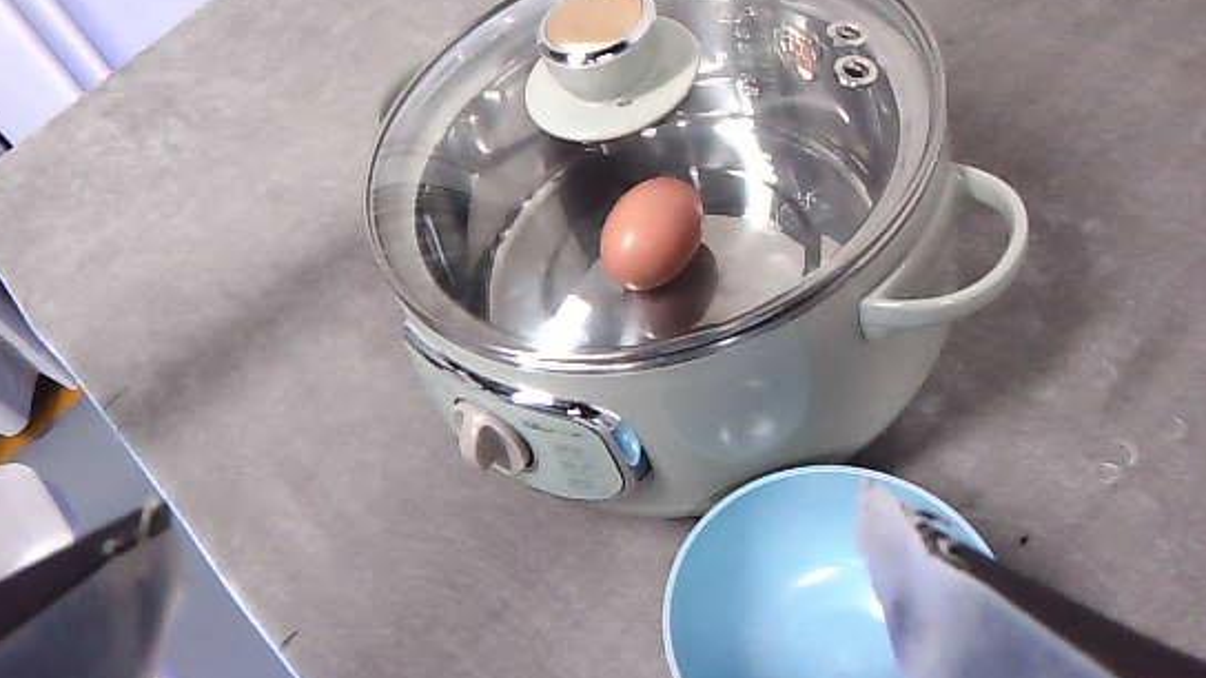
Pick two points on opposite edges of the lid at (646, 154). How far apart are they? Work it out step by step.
Actual span ≈ 23.6 cm
Opposite edges: (380, 255), (934, 45)
Span in the image = √((934 - 380)² + (255 - 45)²) = 592 px
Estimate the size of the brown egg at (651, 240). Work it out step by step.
Actual span ≈ 5.1 cm
Opposite edges: (651, 180), (651, 286)
Span in the image = 286 - 180 = 106 px
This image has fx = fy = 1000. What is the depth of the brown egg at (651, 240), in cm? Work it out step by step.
Depth = focal length × actual span / span in the image = 1000 × 5.1 / 106 = 48.1 cm
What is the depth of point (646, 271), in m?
0.477
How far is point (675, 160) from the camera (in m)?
0.514
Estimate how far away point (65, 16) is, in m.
1.344
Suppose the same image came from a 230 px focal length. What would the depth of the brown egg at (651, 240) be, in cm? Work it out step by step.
Depth = focal length × actual span / span in the image = 230 × 5.1 / 106 = 11.1 cm
